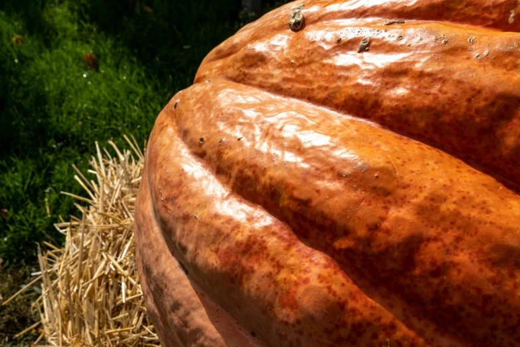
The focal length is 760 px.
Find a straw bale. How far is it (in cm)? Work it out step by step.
Pixel: (97, 262)
Edge pixels: (85, 344), (113, 142)
Apparent span = √((113 - 85)² + (344 - 142)²) = 204 px
True span ≈ 36.0 cm
Distance from the camera = focal length × true span / apparent span = 760 × 36.0 / 204 = 134.1 cm
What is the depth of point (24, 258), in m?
1.62
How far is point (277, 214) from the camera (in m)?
0.93
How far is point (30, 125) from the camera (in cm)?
179.1
